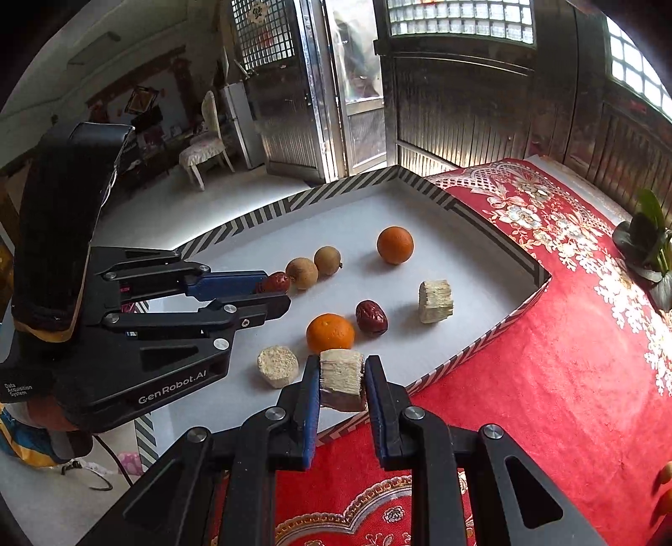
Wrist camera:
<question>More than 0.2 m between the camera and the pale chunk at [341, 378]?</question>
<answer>No.</answer>
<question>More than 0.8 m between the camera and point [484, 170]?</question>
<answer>No.</answer>
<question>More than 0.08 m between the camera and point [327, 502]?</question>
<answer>Yes.</answer>
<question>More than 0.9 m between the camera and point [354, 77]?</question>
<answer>Yes.</answer>
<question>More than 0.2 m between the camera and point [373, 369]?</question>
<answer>No.</answer>
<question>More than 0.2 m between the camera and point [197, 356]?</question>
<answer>No.</answer>
